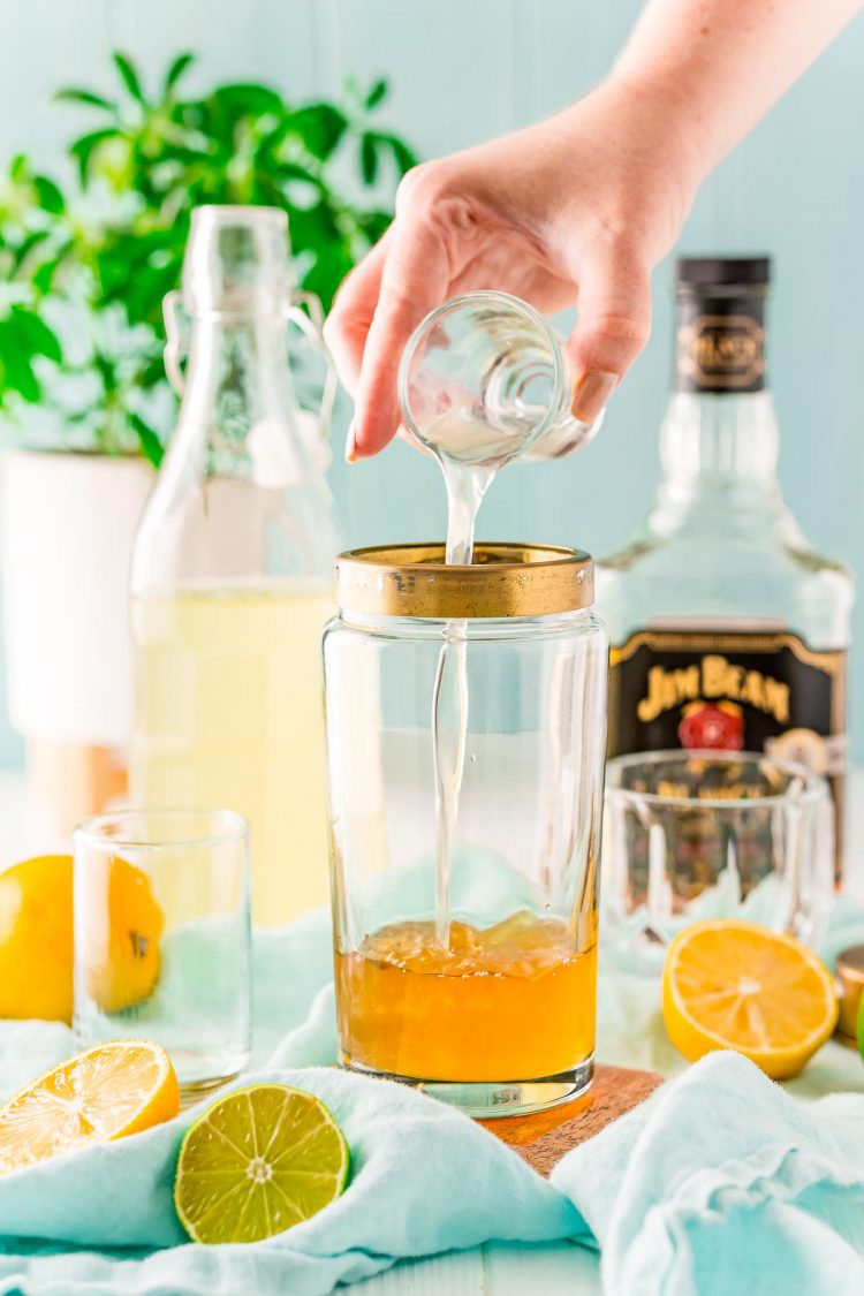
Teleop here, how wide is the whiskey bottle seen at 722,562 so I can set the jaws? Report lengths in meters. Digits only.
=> 0.104
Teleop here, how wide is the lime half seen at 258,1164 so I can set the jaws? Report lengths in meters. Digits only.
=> 0.052
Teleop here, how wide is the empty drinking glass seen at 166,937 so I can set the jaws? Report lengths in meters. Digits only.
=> 0.058
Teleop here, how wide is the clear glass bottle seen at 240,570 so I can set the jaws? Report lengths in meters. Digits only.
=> 0.079
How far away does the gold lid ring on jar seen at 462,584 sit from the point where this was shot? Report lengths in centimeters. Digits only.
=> 79.7
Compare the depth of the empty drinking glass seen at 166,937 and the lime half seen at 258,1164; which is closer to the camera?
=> lime half
